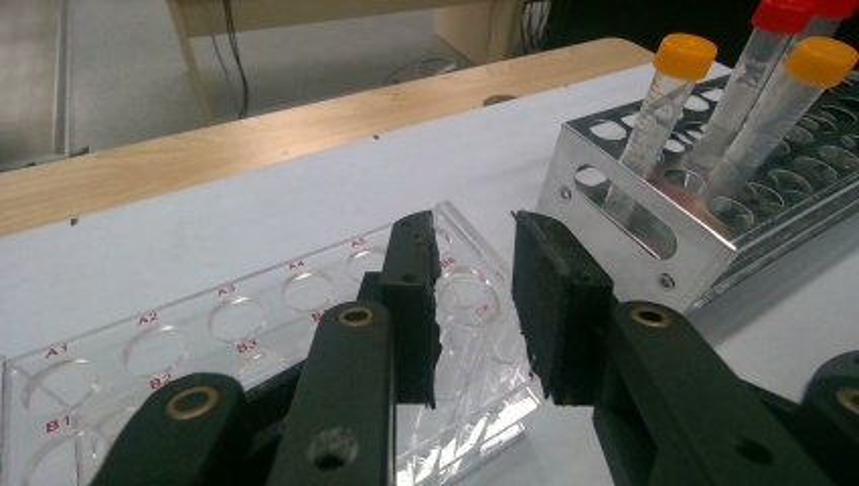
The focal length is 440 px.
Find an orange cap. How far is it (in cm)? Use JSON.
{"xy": [683, 57], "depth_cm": 17.1}
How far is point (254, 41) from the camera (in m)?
2.057
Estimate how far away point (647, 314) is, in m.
0.072
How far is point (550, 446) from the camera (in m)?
0.188
